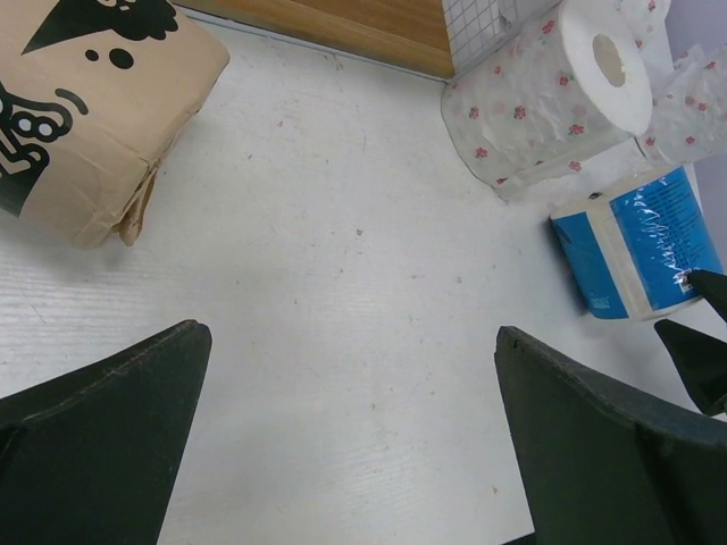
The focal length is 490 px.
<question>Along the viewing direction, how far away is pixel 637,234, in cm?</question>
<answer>That's 38.0 cm.</answer>
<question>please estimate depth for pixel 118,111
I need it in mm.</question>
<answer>The camera is 168 mm from pixel 118,111.</answer>
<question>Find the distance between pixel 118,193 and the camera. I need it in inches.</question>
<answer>Pixel 118,193 sits about 6.9 in away.</answer>
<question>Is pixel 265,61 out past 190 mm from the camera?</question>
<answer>Yes.</answer>
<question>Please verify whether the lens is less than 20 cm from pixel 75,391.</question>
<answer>Yes.</answer>
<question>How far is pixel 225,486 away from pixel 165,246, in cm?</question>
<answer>It comes to 13.0 cm.</answer>
